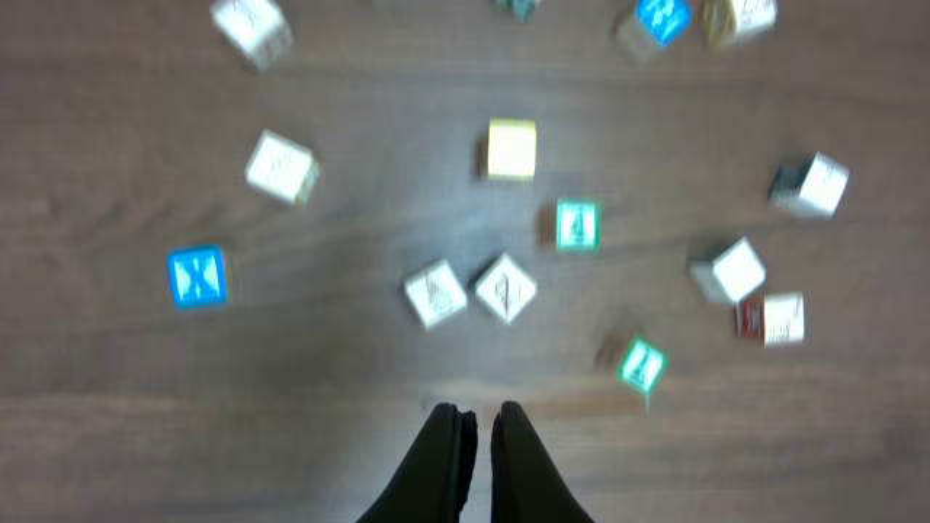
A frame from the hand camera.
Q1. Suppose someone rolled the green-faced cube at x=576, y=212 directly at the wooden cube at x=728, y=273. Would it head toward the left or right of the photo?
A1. right

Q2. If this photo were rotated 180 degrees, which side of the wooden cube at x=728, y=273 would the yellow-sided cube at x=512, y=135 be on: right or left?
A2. right

